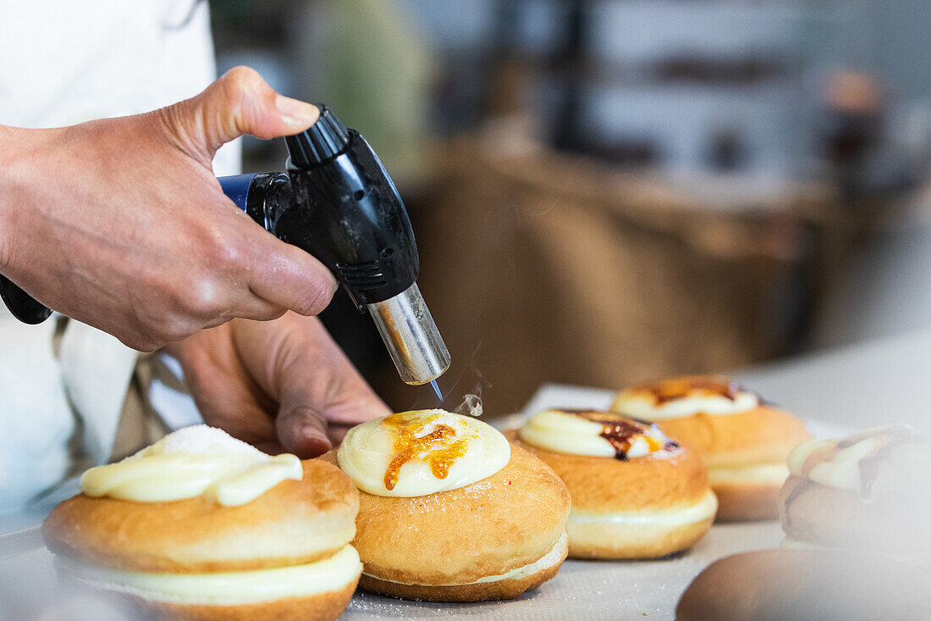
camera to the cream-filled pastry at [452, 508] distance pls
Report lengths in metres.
0.391
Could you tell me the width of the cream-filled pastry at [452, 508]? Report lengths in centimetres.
8.4
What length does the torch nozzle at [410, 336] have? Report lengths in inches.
1.3
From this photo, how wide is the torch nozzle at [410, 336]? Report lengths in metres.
0.017
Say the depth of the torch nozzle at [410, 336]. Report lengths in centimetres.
38.8
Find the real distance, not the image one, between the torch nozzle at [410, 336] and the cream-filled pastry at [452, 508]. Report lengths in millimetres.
57
